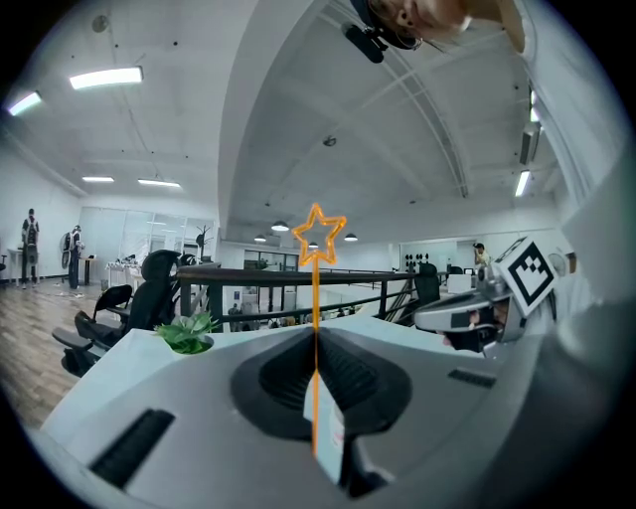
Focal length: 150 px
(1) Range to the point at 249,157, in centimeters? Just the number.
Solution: 285.2
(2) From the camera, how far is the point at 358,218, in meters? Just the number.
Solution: 6.134
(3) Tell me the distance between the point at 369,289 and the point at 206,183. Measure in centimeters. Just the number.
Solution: 691.2
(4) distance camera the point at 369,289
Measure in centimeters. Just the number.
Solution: 592.7
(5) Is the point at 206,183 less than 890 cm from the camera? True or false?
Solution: true
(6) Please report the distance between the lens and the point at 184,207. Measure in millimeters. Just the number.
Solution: 3497
